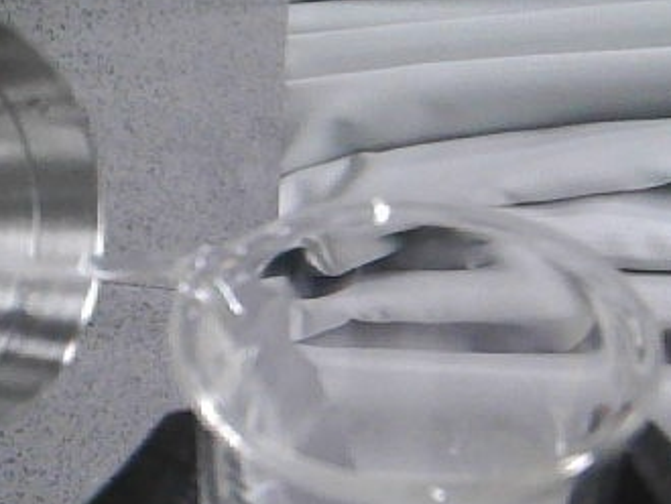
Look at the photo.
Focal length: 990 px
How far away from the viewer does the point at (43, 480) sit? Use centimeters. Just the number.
43.6

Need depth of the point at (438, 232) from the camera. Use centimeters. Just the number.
11.8

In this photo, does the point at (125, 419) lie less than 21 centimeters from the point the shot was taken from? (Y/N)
N

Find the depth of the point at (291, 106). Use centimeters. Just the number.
66.1

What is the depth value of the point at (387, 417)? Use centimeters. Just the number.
11.3

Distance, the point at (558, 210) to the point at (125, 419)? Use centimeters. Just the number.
26.8

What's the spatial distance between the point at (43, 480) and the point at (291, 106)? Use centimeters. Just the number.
31.0

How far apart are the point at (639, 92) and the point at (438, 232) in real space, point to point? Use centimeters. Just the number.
50.0

